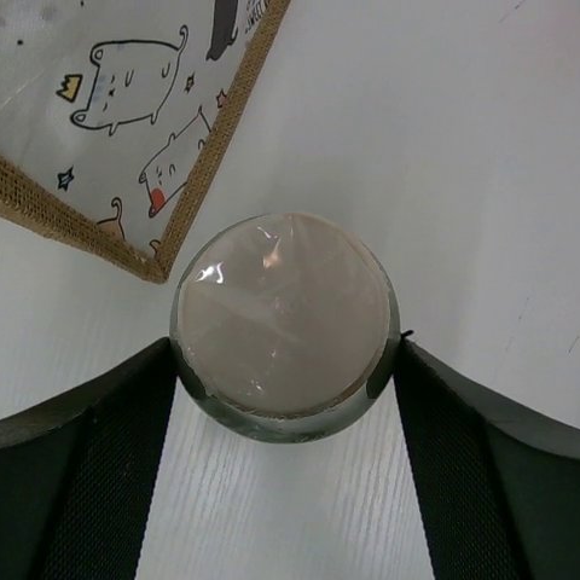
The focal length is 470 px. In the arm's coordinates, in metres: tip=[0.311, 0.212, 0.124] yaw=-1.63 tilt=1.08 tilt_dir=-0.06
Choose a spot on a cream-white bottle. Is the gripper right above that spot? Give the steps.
Cream-white bottle: at (283, 317)
Where the gripper would land: (286, 346)
Offset right in the image ≈ 0.000 m
Offset up in the image ≈ 0.006 m
Image right, in the arm's axes = (cos(yaw), sin(yaw)) = (cos(-1.63), sin(-1.63)) = (-0.059, -0.998)
Image up, in the arm's axes = (-sin(yaw), cos(yaw)) = (0.998, -0.059)
Move = offset right × image right + offset up × image up = 0.000 × (-0.059, -0.998) + 0.006 × (0.998, -0.059) = (0.006, 0.000) m
New position = tip + move = (0.311, 0.212) + (0.006, 0.000) = (0.317, 0.212) m
Distance to move = √(0.006² + 0.000²) = 0.006 m
Lined up (within 0.02 m)? 0.006 < 0.02, so yes
